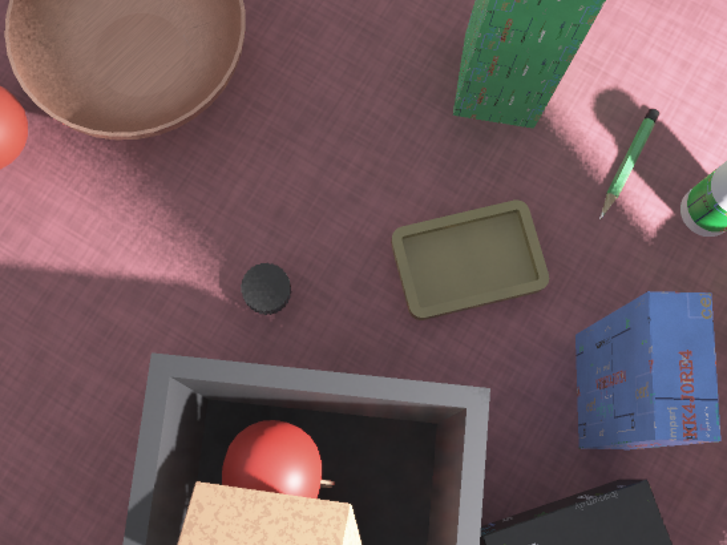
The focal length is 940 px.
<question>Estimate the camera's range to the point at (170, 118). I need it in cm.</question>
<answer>about 74.0 cm</answer>
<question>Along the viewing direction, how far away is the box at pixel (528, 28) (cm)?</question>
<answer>about 60.8 cm</answer>
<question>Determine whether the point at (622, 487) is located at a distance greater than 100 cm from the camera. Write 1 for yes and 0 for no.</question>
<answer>0</answer>
